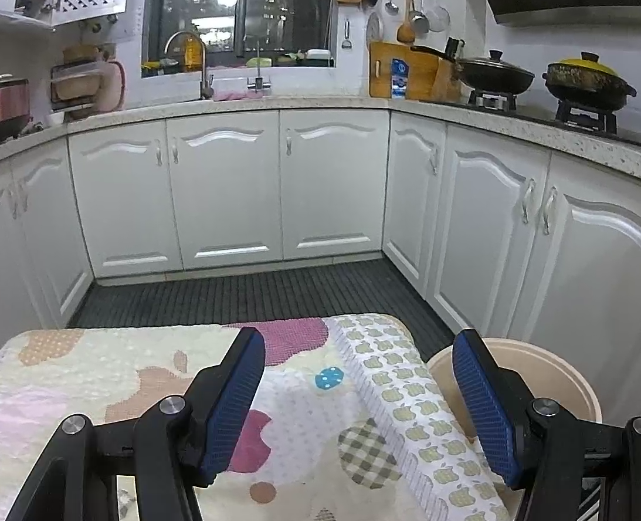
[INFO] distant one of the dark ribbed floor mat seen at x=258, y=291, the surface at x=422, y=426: the dark ribbed floor mat seen at x=258, y=291
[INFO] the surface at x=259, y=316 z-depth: 52.4 inches
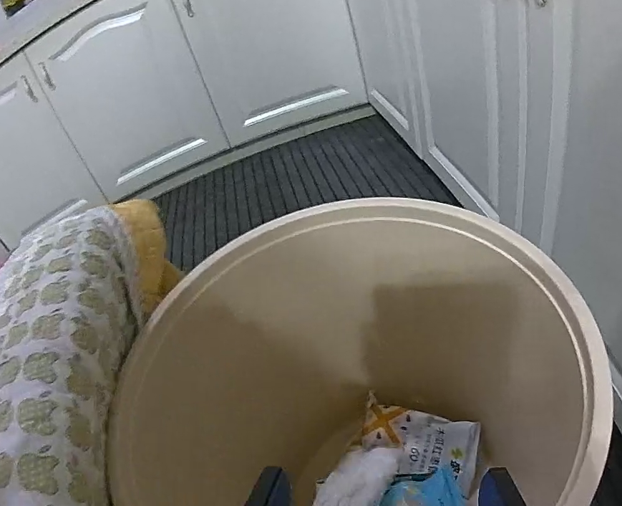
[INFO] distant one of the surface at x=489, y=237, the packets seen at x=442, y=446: the packets seen at x=442, y=446
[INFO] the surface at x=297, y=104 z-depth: 54.1 inches
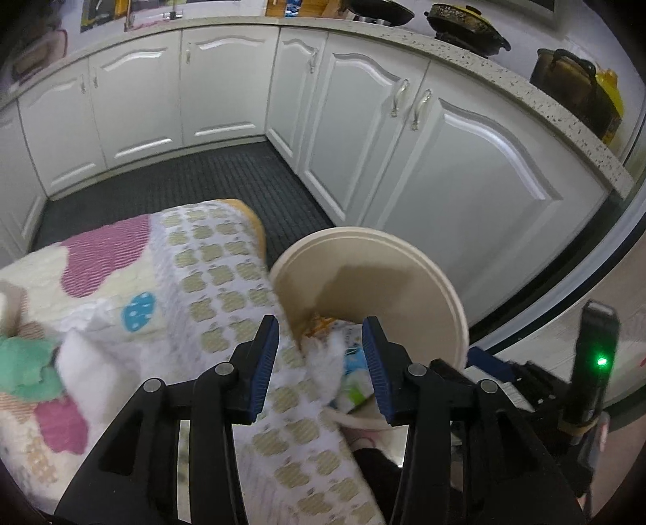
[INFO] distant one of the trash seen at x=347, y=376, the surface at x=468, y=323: the surface at x=468, y=323
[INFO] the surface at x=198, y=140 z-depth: 43.1 inches
